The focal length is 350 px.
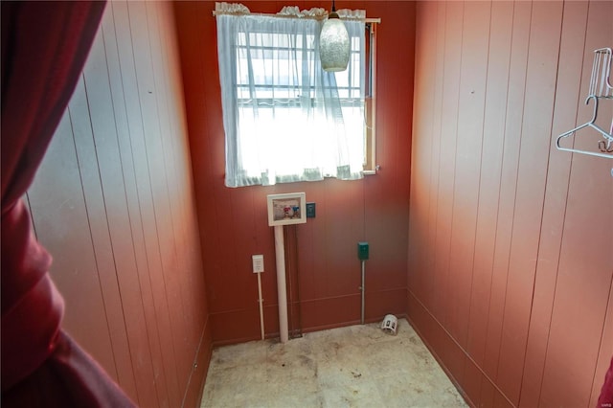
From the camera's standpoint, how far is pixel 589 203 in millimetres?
1213

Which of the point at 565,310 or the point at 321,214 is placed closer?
the point at 565,310

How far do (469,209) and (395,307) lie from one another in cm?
121

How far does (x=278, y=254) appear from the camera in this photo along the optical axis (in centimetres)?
241

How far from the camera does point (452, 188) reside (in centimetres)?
204

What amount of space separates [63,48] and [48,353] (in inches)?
18.9

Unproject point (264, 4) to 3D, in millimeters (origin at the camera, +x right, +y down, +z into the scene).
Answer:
(-252, -1207, 2088)

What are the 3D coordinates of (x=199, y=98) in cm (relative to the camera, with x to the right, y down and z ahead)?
(-67, -66, 217)

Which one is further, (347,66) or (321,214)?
(321,214)

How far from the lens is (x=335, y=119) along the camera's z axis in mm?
2252

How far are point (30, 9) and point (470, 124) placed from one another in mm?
1841

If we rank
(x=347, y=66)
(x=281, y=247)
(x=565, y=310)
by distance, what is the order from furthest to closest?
(x=281, y=247) > (x=347, y=66) > (x=565, y=310)

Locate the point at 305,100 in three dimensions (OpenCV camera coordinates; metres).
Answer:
(-0.01, -0.66, 2.20)

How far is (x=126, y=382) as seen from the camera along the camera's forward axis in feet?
3.64

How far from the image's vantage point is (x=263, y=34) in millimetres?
2072

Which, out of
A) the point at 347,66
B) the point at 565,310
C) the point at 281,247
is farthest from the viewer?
the point at 281,247

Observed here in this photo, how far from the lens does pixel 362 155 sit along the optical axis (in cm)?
238

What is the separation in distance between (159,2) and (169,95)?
448mm

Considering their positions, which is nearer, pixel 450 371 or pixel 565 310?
pixel 565 310

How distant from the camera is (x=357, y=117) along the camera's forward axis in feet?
7.59

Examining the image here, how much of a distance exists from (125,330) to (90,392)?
0.58 meters

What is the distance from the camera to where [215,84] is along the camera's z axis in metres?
2.16

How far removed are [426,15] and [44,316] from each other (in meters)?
2.42
